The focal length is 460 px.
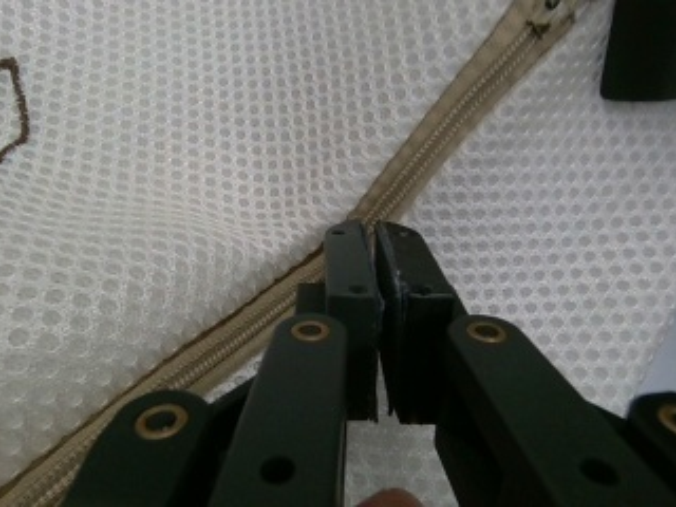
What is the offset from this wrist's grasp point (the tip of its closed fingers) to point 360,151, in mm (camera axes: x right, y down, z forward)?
(-1, -29, 8)

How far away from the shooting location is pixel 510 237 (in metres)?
0.103

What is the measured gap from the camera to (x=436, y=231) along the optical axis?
106 mm

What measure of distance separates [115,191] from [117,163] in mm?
13

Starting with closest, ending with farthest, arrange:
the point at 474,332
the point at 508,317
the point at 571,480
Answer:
the point at 571,480, the point at 474,332, the point at 508,317

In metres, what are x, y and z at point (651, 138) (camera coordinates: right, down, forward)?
(0.073, -0.027, 0.108)

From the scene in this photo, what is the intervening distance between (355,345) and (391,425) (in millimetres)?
23

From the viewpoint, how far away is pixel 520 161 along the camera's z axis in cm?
11.0

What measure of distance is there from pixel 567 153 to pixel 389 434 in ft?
0.252

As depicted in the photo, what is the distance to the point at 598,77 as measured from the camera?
0.356 ft

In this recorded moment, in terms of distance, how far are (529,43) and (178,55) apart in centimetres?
9.2

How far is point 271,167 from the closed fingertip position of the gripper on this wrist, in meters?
0.035

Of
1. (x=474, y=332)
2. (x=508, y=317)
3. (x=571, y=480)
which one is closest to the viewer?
(x=571, y=480)

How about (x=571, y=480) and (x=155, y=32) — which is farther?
(x=155, y=32)

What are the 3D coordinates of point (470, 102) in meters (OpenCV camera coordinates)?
(0.032, -0.037, 0.113)

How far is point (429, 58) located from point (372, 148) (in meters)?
0.026

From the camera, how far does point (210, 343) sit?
8.9 centimetres

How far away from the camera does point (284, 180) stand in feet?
0.378

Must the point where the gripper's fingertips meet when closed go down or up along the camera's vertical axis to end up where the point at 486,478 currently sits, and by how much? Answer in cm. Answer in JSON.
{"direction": "down", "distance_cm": 2.7}

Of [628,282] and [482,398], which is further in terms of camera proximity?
[628,282]

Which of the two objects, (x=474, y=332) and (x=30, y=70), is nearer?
(x=474, y=332)

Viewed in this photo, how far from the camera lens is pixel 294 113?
0.126 m

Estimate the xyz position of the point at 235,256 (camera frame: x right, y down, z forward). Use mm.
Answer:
(-22, 1, 95)

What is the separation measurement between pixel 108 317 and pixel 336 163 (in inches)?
2.56

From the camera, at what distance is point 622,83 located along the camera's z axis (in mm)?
104

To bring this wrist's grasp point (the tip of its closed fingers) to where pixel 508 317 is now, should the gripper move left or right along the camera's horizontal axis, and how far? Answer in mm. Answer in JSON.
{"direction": "right", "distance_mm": 31}

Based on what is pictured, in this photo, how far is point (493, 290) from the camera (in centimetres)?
10.2
